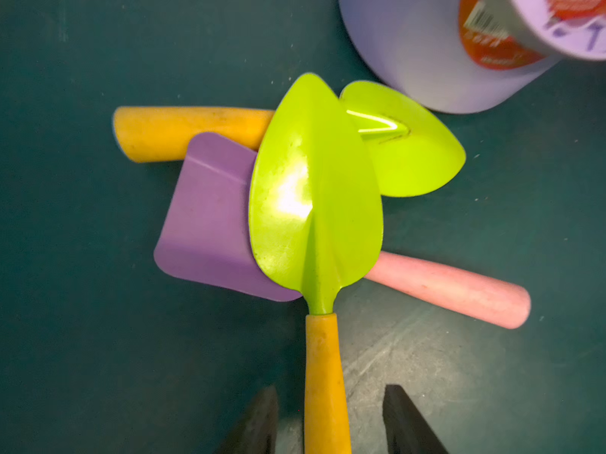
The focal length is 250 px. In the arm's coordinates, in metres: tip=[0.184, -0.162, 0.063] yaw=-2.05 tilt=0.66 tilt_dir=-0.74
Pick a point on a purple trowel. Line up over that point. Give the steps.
Purple trowel: pixel (203, 251)
Going straight down, the gripper lands at: (331, 390)
Offset right in the picture ~ -0.050 m
Offset up in the picture ~ 0.049 m
Picture right, in the arm's axes = (cos(yaw), sin(yaw)) = (cos(-2.05), sin(-2.05)) = (-0.461, -0.887)
Picture up, in the arm's axes = (-sin(yaw), cos(yaw)) = (0.887, -0.461)
Move = offset right * picture right + offset up * picture up = -0.050 * (-0.461, -0.887) + 0.049 * (0.887, -0.461) = (0.067, 0.022) m
Target = tip + move = (0.184, -0.162) + (0.067, 0.022) = (0.251, -0.140) m
Distance to move = sqrt(0.067**2 + 0.022**2) = 0.071 m
Lined up already (within 0.02 m)? 0.071 >= 0.02, so no
